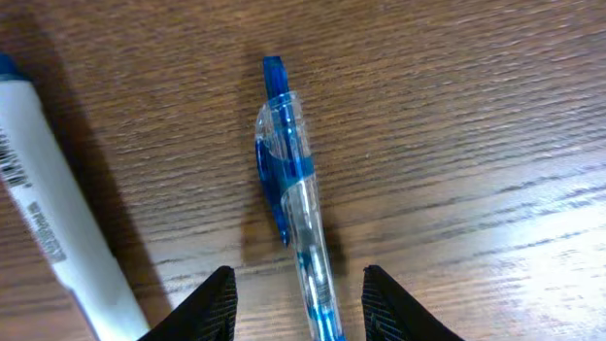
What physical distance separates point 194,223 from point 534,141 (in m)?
0.108

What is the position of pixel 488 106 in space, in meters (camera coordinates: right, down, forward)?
(0.054, -0.019, 0.091)

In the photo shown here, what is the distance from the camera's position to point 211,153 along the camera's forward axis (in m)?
0.097

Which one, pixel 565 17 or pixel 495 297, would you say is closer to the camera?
pixel 565 17

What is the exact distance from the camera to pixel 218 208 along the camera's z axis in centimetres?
10.1

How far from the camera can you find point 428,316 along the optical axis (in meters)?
0.064

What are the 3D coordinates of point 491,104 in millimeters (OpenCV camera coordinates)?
(55, -19, 90)

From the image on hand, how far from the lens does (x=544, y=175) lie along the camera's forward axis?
0.095 m

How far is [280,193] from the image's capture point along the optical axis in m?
0.089

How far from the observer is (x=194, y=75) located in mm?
91

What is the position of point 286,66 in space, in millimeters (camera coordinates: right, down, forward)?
(-5, -29, 89)

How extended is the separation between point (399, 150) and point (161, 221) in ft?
0.259

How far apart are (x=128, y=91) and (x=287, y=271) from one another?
0.245 ft

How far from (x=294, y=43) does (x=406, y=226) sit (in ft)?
0.215

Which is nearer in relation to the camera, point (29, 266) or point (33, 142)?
point (33, 142)

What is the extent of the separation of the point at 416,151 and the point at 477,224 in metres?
0.032

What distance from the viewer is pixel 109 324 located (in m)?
0.097

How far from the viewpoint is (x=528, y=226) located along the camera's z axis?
99mm

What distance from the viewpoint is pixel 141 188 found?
10.0cm

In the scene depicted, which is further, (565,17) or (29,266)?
(29,266)

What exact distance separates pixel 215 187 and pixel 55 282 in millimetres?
69
